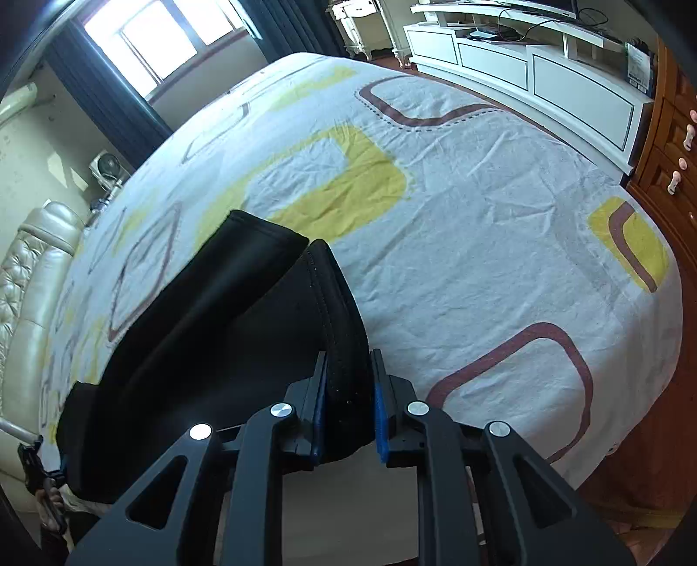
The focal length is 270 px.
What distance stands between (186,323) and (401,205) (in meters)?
0.22

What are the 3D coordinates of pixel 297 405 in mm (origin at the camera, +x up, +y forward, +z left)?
(-38, 83, 18)

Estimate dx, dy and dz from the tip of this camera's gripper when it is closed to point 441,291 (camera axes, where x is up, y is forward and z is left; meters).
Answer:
(0.036, 0.047, -0.061)

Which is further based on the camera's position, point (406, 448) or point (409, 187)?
point (409, 187)

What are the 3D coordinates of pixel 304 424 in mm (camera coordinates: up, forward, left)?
(-41, 74, 14)

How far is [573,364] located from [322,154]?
12.55 inches

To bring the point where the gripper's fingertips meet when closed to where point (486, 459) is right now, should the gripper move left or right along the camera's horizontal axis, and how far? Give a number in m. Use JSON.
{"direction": "right", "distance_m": 0.038}

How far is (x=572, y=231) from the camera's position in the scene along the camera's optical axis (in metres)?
0.15

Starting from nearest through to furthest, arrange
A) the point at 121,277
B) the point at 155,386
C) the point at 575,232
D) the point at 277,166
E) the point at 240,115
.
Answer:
the point at 575,232, the point at 155,386, the point at 277,166, the point at 121,277, the point at 240,115

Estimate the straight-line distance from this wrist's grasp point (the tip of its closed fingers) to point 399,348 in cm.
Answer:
5.2

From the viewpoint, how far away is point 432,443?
0.06 m

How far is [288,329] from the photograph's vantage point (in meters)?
0.18

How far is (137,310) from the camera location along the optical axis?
0.30 meters

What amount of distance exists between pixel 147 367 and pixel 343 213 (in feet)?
0.81

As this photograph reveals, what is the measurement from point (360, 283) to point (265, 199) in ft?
0.55

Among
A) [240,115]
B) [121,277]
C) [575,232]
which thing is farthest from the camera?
[240,115]

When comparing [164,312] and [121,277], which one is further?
[121,277]

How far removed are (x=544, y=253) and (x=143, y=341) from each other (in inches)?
14.72

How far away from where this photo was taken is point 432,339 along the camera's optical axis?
0.544ft

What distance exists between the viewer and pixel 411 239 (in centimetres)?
19.6

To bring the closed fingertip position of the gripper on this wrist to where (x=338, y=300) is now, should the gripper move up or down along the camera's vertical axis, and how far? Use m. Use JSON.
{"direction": "up", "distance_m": 0.032}

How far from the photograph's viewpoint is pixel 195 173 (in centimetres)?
45.5

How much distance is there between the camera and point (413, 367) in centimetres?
16.1

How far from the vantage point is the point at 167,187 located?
509 mm

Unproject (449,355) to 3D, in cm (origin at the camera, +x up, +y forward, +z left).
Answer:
(-4.1, 15.7, -6.2)

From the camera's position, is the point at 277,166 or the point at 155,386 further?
the point at 277,166

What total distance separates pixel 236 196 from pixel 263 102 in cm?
42.7
